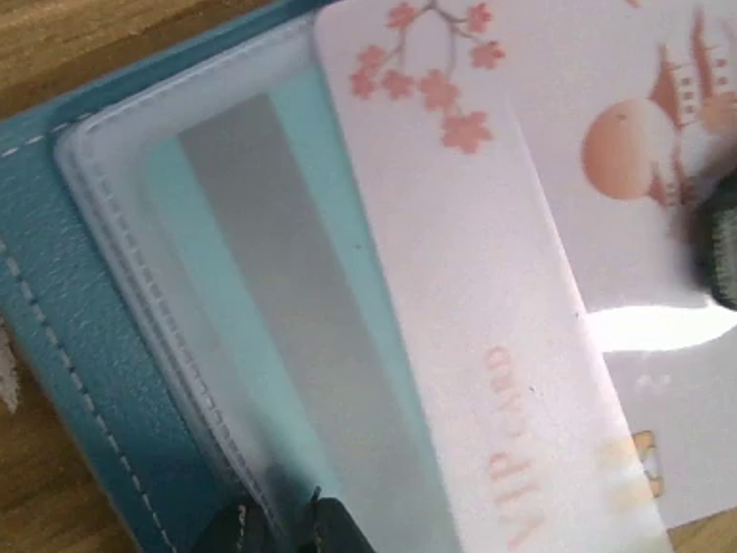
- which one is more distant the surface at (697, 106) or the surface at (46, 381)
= surface at (697, 106)
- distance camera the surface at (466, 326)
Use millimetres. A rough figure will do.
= 100
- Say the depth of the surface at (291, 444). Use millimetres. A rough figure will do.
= 93
